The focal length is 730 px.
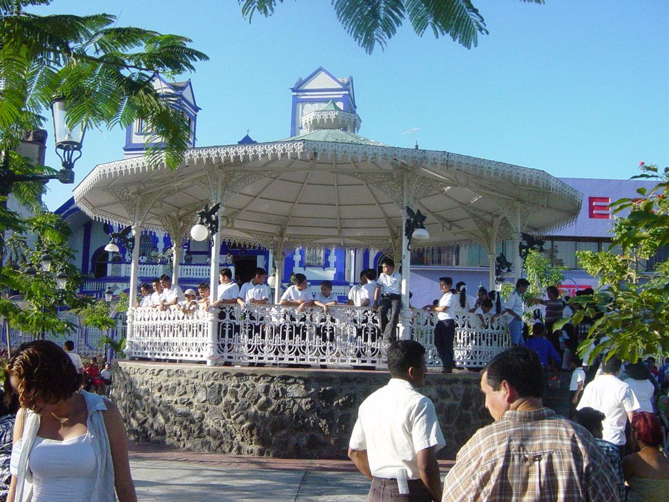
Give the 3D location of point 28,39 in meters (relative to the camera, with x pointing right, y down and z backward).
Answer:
(-2.19, -1.51, -5.25)

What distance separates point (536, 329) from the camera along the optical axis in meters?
11.3

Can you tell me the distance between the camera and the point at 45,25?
5.32 m

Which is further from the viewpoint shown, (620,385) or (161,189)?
(161,189)

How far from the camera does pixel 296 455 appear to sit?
34.8ft

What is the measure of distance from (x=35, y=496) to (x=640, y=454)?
3.55 m

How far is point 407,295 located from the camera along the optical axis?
37.1 ft

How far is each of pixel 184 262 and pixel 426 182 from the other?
22.0m

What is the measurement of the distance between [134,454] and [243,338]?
7.47ft

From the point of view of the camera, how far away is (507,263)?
15.2 meters

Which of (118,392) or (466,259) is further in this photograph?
(466,259)

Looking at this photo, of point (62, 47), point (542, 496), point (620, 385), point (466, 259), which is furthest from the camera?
point (466, 259)

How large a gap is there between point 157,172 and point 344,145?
11.9 feet

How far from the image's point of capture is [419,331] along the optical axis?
11.6 meters

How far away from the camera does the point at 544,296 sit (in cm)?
2383

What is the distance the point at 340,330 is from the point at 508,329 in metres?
2.96

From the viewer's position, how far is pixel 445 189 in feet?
47.2

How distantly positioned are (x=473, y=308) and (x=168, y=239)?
25.0 metres

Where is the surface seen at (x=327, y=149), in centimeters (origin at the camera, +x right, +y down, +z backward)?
(-10, -147, -1062)

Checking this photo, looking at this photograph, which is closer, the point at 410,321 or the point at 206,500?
the point at 206,500

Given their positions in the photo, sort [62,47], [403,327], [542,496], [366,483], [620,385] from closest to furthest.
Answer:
[542,496]
[62,47]
[620,385]
[366,483]
[403,327]

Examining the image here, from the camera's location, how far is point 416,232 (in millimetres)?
11344

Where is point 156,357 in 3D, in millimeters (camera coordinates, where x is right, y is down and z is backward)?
(-2955, 1773, -12172)
